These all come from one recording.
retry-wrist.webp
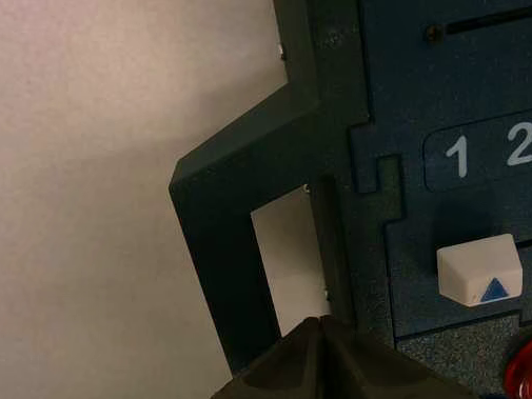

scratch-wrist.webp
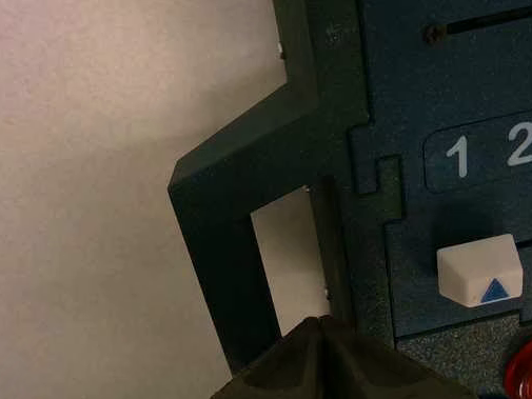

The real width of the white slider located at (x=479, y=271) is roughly 2 cm.
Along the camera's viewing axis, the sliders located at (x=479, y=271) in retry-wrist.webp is 11 cm out.
